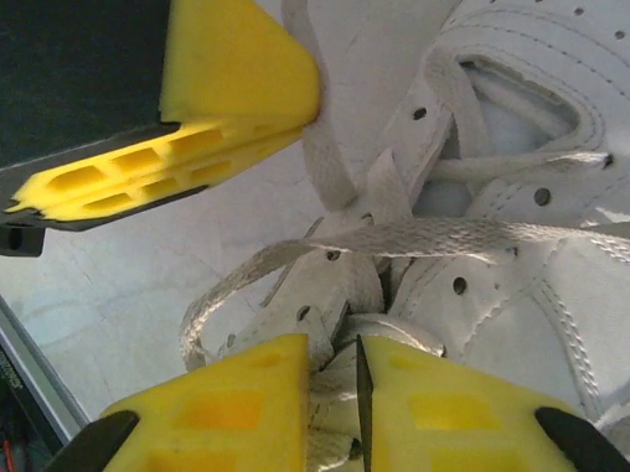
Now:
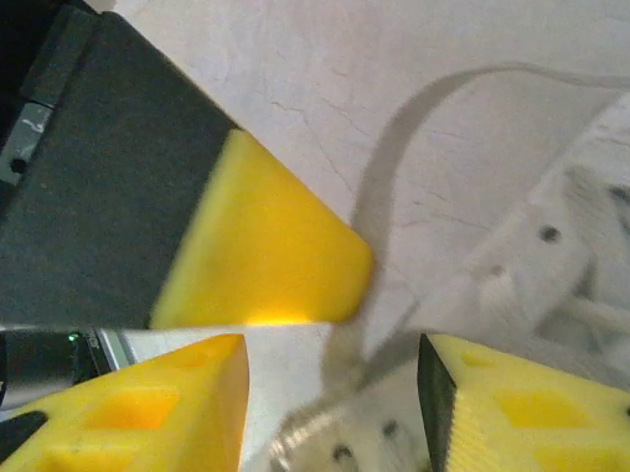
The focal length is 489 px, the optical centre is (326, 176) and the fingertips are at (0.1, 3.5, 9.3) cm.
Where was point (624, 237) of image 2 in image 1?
[475, 98]
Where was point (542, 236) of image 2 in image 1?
[413, 116]
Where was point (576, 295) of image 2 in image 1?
[445, 156]
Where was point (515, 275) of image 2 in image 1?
[394, 152]
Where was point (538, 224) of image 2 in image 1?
[410, 109]
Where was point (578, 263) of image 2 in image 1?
[443, 128]
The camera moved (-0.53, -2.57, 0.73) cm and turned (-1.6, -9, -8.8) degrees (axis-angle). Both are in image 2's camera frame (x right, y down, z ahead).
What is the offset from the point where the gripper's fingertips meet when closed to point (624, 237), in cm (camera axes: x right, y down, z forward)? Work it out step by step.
In image 1: (475, 98)
Lens distortion: small
Corrected for the turn = (475, 98) rotated by (1.6, 9, 8.8) degrees = (577, 110)
Shift in y = 110 - 237 = -127 px
Pixels from centre = 110 - 176 = -66 px
Depth = (focal length * move down - pixels from centre * move ahead) / shift = (489 * (-2.57) - (-66) * 0.73) / (-127) = (-1256.73 - (-48.18)) / (-127) = -1208.55 / (-127) = 9.5 cm
Right of the camera = (x - centre x) * depth / focal length = (624 - 326) * 9.5 / 489 = 5.8 cm
Down from the camera = (y - centre y) * depth / focal length = (237 - 176) * 9.5 / 489 = 1.2 cm
Offset = (right, down, depth) - fingertips = (5.8, 1.2, 9.5) - (0.1, 3.5, 9.3) = (5.7, -2.3, 0.2) cm
Between the fingers? no
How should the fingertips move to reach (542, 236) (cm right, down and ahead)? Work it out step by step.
In image 1: (413, 116)
Lens distortion: small
Corrected for the turn = (413, 116) rotated by (1.6, 9, 8.8) degrees = (505, 120)
Shift in y = 120 - 236 = -116 px
Pixels from centre = 120 - 176 = -56 px
Depth = (focal length * move down - pixels from centre * move ahead) / shift = (489 * (-2.57) - (-56) * 0.73) / (-116) = (-1256.73 - (-40.88)) / (-116) = -1215.85 / (-116) = 10.5 cm
Right of the camera = (x - centre x) * depth / focal length = (542 - 326) * 10.5 / 489 = 4.6 cm
Down from the camera = (y - centre y) * depth / focal length = (236 - 176) * 10.5 / 489 = 1.3 cm
Offset = (right, down, depth) - fingertips = (4.6, 1.3, 10.5) - (0.1, 3.5, 9.3) = (4.5, -2.2, 1.2) cm
Between the fingers? no
